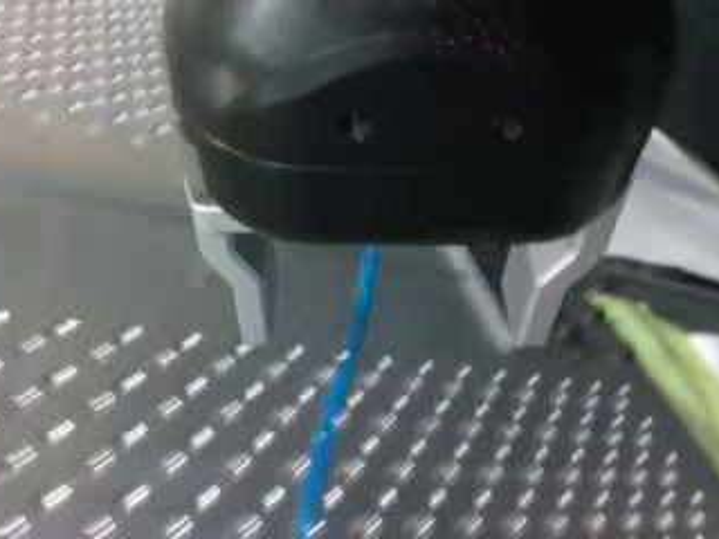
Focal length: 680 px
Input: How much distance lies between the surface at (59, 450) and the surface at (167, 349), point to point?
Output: The surface at (167, 349) lies at a distance from the surface at (59, 450) of about 5.3 centimeters.
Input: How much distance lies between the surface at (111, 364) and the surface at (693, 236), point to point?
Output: The surface at (693, 236) lies at a distance from the surface at (111, 364) of about 53.2 centimeters.
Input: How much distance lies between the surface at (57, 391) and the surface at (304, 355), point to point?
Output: The surface at (304, 355) lies at a distance from the surface at (57, 391) of about 8.9 centimeters.
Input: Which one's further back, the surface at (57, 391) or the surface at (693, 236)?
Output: Given the surface at (57, 391) and the surface at (693, 236), the farther one from the lens is the surface at (693, 236).
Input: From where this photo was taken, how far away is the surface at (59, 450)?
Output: The surface at (59, 450) lies at roughly 18.1 centimeters from the camera.
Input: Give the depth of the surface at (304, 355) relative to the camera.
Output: Looking through the camera, the surface at (304, 355) is about 25.4 centimeters away.
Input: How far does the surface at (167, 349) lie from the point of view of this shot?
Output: Relative to the camera, the surface at (167, 349) sits at a depth of 22.6 centimeters.
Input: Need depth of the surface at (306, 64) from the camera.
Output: From the lens, the surface at (306, 64) is about 7.4 centimeters away.
